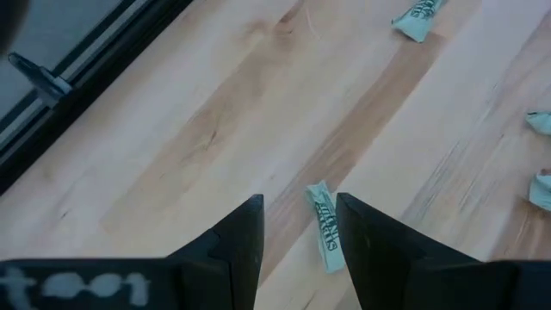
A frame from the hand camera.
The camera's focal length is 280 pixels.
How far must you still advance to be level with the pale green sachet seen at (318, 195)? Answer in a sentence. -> The remaining forward travel before the fingers are even with the pale green sachet seen at (318, 195) is 7.6cm.
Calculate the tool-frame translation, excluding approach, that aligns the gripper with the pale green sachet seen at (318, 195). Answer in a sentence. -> The sideways and vertical offset from the gripper's axis to the pale green sachet seen at (318, 195) is 1.8cm to the right and 3.5cm down.
